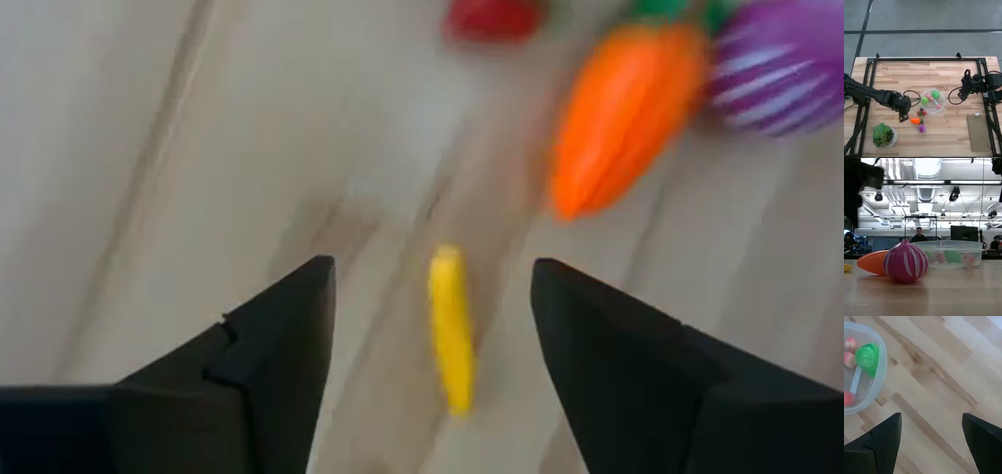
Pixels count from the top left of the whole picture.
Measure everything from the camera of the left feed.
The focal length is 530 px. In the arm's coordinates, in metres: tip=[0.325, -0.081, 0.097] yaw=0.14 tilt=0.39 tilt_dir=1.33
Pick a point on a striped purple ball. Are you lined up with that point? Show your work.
Striped purple ball: pixel (796, 37)
Spot straight below the gripper: (382, 244)
Error right in the picture ≈ 0.125 m
Error up in the picture ≈ 0.067 m
Picture right, in the arm's axes = (cos(yaw), sin(yaw)) = (cos(0.14), sin(0.14)) = (0.990, 0.140)
Picture up, in the arm's axes = (-sin(yaw), cos(yaw)) = (-0.140, 0.990)
Move = error right · picture right + error up · picture up = 0.125 · (0.990, 0.140) + 0.067 · (-0.140, 0.990) = (0.114, 0.084) m
Target = tip + move = (0.325, -0.081) + (0.114, 0.084) = (0.439, 0.003) m
Distance to move = √(0.114² + 0.084²) = 0.142 m
Lined up (within 0.02 m)? 0.142 ≥ 0.02, so no
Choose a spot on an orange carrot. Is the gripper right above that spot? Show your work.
Orange carrot: pixel (620, 138)
Spot straight below the gripper: (382, 244)
Error right in the picture ≈ 0.069 m
Error up in the picture ≈ 0.035 m
Picture right, in the arm's axes = (cos(yaw), sin(yaw)) = (cos(0.14), sin(0.14)) = (0.990, 0.140)
Picture up, in the arm's axes = (-sin(yaw), cos(yaw)) = (-0.140, 0.990)
Move = error right · picture right + error up · picture up = 0.069 · (0.990, 0.140) + 0.035 · (-0.140, 0.990) = (0.063, 0.044) m
Target = tip + move = (0.325, -0.081) + (0.063, 0.044) = (0.388, -0.037) m
Distance to move = √(0.063² + 0.044²) = 0.077 m
Lined up (within 0.02 m)? 0.077 ≥ 0.02, so no
